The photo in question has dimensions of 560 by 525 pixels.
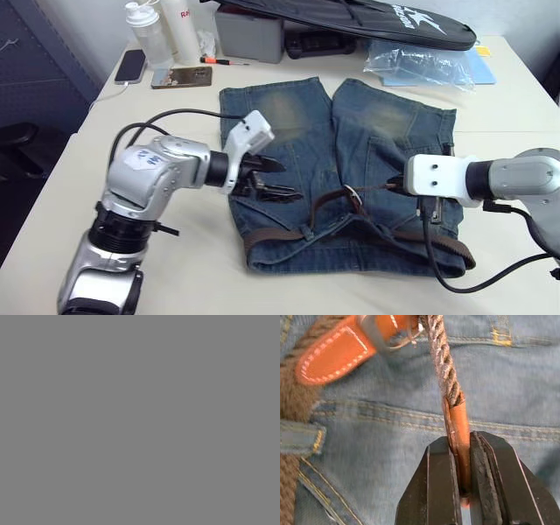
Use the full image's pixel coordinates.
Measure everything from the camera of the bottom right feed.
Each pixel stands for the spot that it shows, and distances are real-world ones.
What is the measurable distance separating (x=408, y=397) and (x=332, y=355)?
58mm

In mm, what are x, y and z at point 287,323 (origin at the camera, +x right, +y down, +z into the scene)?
(-60, -44, 127)

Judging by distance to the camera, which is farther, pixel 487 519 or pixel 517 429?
pixel 517 429

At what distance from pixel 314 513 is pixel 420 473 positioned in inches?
3.62

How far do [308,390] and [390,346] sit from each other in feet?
0.15

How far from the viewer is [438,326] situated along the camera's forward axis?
0.293ft

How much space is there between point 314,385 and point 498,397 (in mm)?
120

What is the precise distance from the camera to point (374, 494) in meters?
0.15

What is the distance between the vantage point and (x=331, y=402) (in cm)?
14.7

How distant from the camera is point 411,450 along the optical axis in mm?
165

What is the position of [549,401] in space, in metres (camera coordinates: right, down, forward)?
(0.099, -0.014, 0.195)

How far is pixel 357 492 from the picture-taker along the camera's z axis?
147 millimetres

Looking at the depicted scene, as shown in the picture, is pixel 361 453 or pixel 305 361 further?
pixel 361 453

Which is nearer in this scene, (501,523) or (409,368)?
(501,523)

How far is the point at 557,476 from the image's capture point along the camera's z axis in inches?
7.26

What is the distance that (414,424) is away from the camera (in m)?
0.17

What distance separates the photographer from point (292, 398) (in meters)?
0.12

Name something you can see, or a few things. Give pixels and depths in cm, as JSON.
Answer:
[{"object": "braided belt", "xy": [438, 346], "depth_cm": 8.8}]
